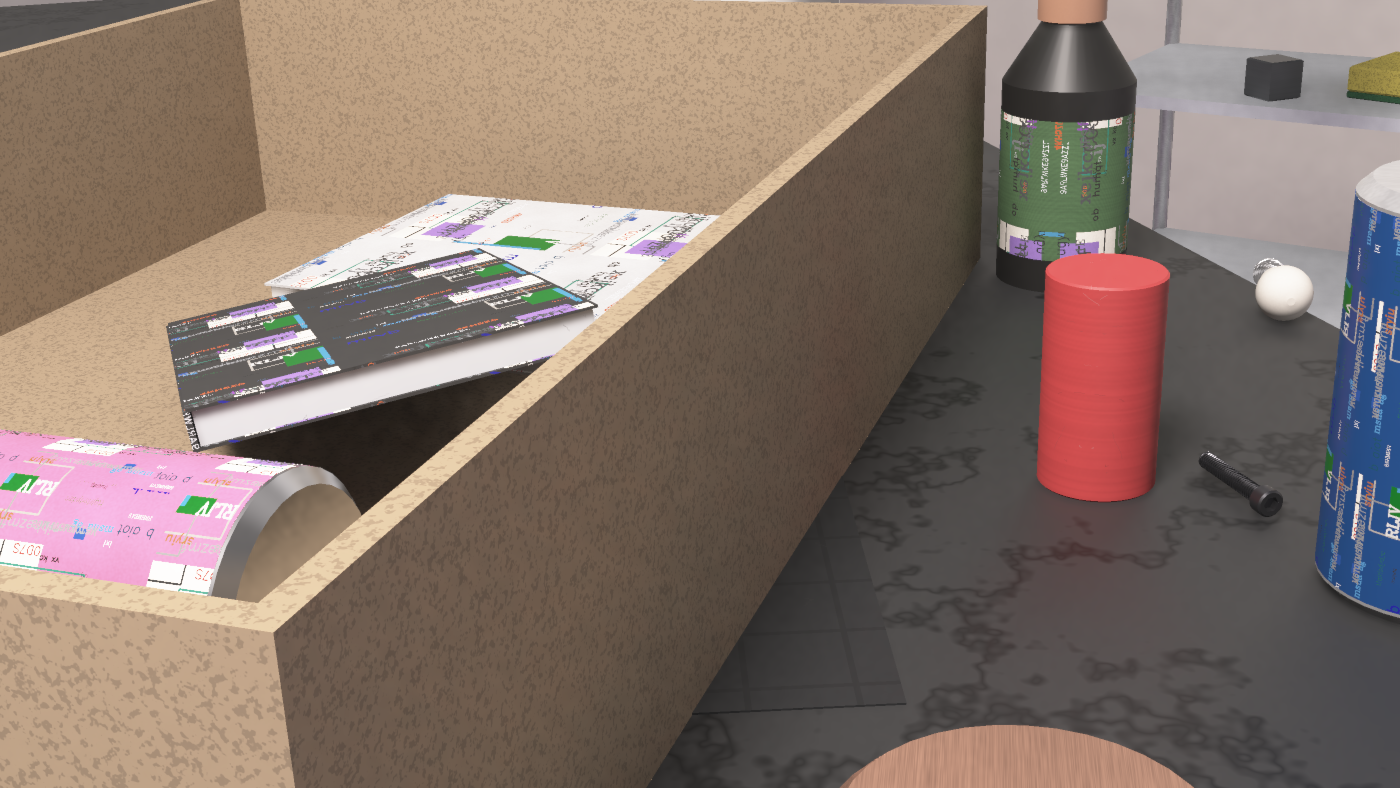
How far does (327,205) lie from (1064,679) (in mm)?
580

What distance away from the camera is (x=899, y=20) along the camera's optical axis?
785 millimetres

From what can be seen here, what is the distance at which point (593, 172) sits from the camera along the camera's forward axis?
863mm

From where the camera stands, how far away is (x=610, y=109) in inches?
33.36

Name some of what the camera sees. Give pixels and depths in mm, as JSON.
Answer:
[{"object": "book", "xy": [365, 343], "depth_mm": 546}, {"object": "bottle", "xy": [1064, 144], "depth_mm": 740}]

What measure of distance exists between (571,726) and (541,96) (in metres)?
0.541

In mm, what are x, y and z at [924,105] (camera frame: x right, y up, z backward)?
(87, 112, -662)

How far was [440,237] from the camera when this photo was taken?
0.774m

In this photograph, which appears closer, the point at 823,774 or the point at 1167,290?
the point at 823,774

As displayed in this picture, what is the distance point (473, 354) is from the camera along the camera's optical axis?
1.726ft

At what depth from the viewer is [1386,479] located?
466 millimetres

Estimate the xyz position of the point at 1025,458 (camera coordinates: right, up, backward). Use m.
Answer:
(0.114, -0.023, -0.596)

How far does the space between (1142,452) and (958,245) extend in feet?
0.732

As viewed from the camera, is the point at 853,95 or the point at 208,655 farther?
the point at 853,95

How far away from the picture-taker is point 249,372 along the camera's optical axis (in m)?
0.537

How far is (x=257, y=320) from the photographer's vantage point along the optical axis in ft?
2.088

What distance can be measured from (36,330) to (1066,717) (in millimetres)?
512

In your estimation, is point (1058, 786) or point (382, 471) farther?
point (382, 471)
